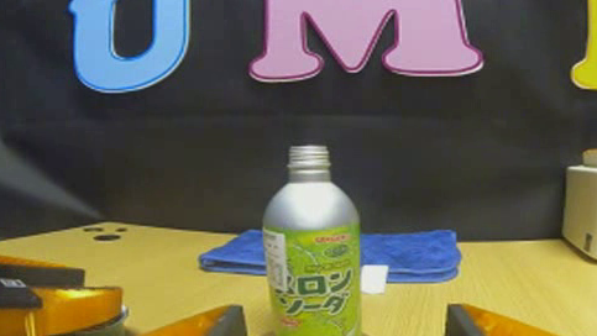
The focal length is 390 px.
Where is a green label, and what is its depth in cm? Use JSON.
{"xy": [312, 255], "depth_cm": 23.5}
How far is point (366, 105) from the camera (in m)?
0.599
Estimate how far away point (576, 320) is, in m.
0.289
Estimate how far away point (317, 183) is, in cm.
24.8
